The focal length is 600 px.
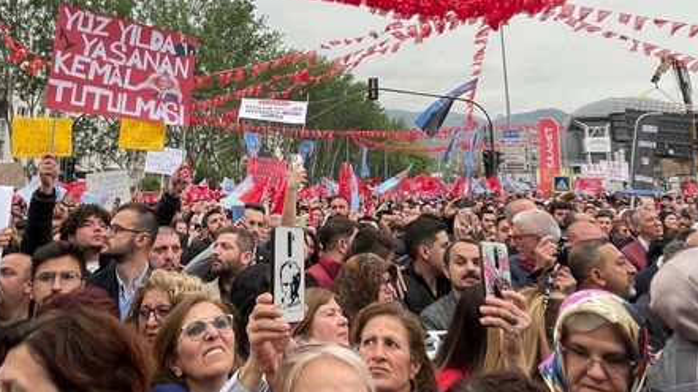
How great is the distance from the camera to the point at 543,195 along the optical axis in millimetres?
24546

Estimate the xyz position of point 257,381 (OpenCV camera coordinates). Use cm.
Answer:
(-34, 68, 213)

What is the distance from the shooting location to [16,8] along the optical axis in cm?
2272

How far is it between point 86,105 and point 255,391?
5.27 meters

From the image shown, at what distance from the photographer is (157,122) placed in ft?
22.4

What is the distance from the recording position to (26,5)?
22867 mm

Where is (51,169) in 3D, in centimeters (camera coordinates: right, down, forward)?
(-255, -22, 495)

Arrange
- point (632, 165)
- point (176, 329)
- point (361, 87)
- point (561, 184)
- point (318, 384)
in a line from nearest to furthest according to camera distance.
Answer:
point (318, 384) → point (176, 329) → point (632, 165) → point (561, 184) → point (361, 87)

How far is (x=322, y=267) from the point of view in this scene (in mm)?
5900

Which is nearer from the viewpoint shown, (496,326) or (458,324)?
(496,326)

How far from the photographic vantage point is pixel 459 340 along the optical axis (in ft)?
11.4

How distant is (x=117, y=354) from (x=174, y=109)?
532 centimetres

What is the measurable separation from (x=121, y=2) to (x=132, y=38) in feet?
64.3

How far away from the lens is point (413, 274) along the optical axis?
20.4 ft

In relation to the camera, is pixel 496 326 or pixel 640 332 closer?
pixel 640 332

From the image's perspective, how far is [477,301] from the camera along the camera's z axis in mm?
3378

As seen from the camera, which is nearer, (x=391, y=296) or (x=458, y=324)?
(x=458, y=324)

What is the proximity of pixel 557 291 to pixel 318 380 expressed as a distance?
3245 millimetres

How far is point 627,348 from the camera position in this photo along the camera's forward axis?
7.10 feet

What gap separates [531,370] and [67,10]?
5.89 m

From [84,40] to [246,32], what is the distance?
26.7m

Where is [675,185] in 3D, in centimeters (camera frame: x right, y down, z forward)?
(2088, -61, 4009)

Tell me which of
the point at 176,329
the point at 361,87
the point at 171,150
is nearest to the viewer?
the point at 176,329
